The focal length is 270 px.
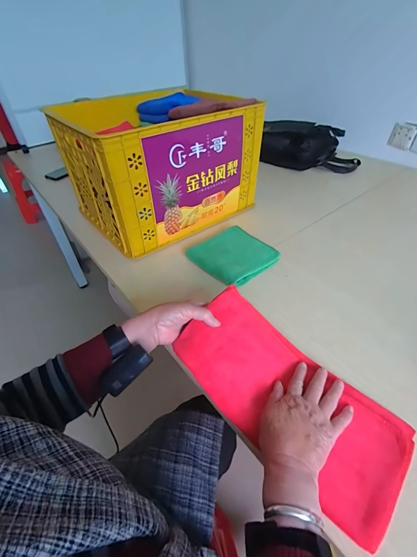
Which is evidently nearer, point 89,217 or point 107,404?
point 107,404

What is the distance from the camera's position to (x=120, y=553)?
0.193m

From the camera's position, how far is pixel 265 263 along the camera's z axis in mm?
635

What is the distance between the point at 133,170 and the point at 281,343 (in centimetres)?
45.1

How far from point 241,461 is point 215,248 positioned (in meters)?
0.723

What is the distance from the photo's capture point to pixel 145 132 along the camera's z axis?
0.547 meters

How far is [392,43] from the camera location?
1413mm

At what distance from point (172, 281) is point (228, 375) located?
0.951 feet

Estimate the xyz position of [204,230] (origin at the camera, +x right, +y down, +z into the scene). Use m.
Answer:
(-0.011, -0.145, 0.809)

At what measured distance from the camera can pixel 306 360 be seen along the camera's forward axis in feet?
1.468

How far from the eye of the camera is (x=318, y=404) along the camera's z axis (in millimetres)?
368

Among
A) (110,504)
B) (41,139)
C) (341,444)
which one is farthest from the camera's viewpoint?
(41,139)

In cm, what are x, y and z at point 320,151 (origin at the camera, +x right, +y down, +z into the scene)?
(53.8, -60.8, 129.1)

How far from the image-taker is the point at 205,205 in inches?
29.60

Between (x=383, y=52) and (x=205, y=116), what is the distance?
1.483 meters

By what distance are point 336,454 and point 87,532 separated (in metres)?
0.298

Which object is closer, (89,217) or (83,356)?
(83,356)

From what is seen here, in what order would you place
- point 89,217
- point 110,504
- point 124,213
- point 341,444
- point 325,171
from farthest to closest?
point 325,171
point 89,217
point 124,213
point 341,444
point 110,504

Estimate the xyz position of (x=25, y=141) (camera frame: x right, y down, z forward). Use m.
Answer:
(-1.055, -0.790, 1.548)

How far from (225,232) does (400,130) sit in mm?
1049

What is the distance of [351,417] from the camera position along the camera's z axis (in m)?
0.369

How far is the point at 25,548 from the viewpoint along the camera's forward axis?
0.483 feet

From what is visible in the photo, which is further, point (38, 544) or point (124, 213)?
point (124, 213)
